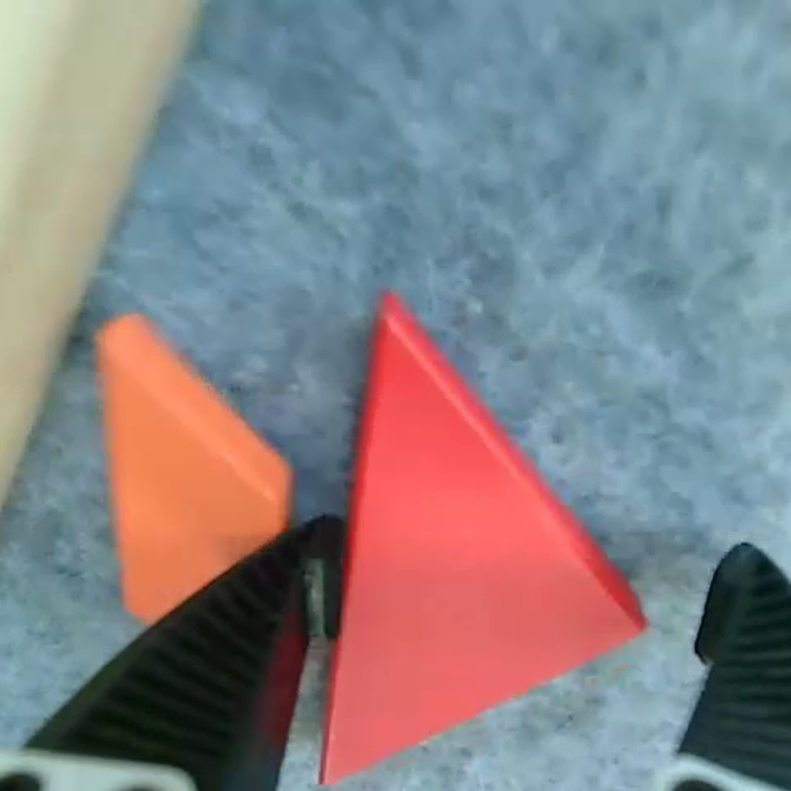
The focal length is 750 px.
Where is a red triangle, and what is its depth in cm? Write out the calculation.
Pixel: (481, 590)
Endpoints: (351, 537), (616, 570)
Span in the image = √((616 - 351)² + (570 - 537)²) = 267 px
Physical span ≈ 4.2 cm
Distance = focal length × physical span / span in the image = 750 × 4.2 / 267 = 11.8 cm
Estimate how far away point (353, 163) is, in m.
0.097
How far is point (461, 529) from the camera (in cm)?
10.9
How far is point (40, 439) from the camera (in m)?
0.117
